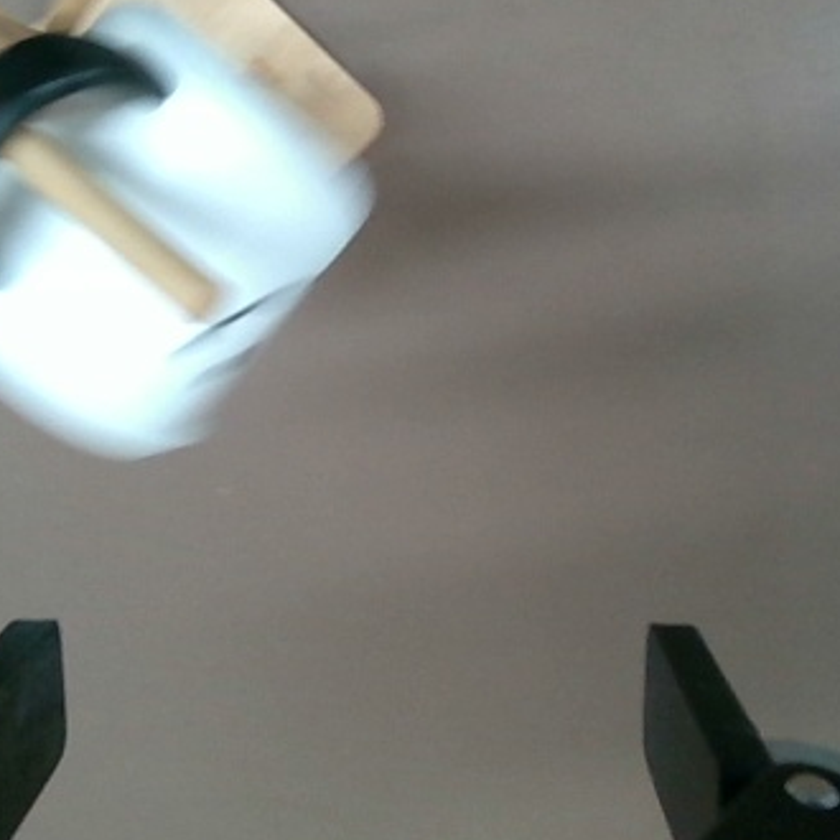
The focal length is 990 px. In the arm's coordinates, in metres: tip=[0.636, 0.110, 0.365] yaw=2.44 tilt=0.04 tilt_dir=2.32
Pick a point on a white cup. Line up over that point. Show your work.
White cup: pixel (67, 337)
Going straight down, the gripper lands at: (374, 355)
Offset right in the image ≈ -0.071 m
Offset up in the image ≈ 0.049 m
Image right, in the arm's axes = (cos(yaw), sin(yaw)) = (cos(2.44), sin(2.44)) = (-0.764, 0.645)
Image up, in the arm's axes = (-sin(yaw), cos(yaw)) = (-0.645, -0.764)
Move = offset right · image right + offset up · image up = -0.071 · (-0.764, 0.645) + 0.049 · (-0.645, -0.764) = (0.023, -0.083) m
Goal = tip + move = (0.636, 0.110) + (0.023, -0.083) = (0.659, 0.027) m
Distance to move = √(0.023² + (-0.083)²) = 0.086 m
Lined up already (within 0.02 m)? 0.086 ≥ 0.02, so no
